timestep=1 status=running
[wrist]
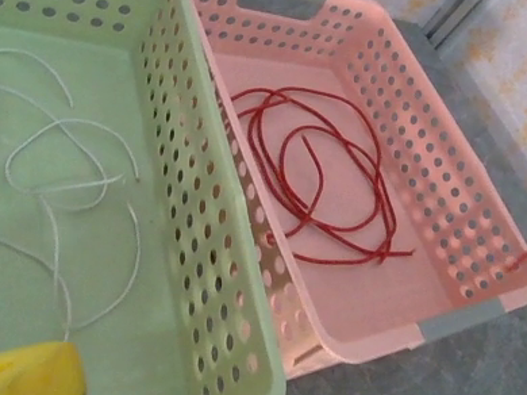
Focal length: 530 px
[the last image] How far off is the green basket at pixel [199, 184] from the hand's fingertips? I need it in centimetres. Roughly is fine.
Something like 22 centimeters.
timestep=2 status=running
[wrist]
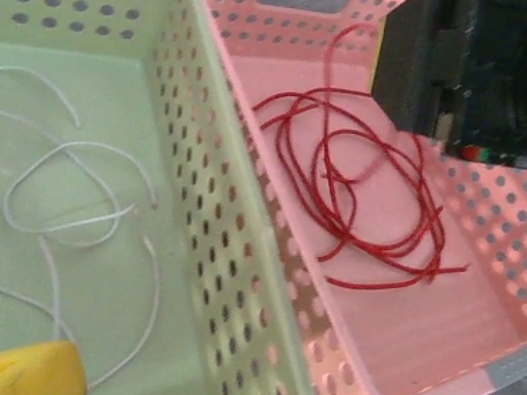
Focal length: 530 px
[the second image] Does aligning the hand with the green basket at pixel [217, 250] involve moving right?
No
